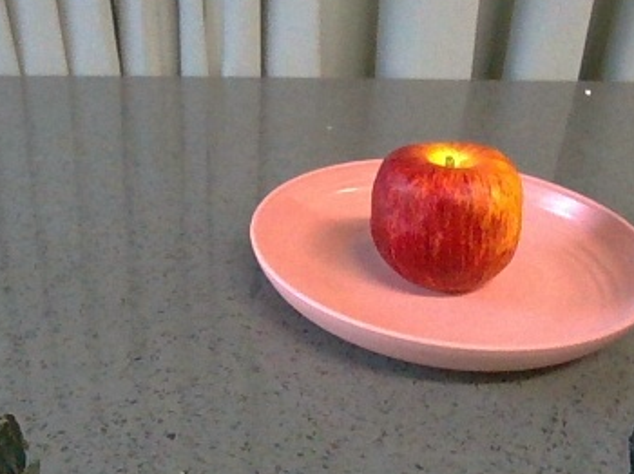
If the robot was trying to centre the shallow pink plate at (x=582, y=279), did its aim overshoot to the right? Answer: no
Was the camera aimed too far right to have the apple at (x=444, y=198) centred? Answer: no
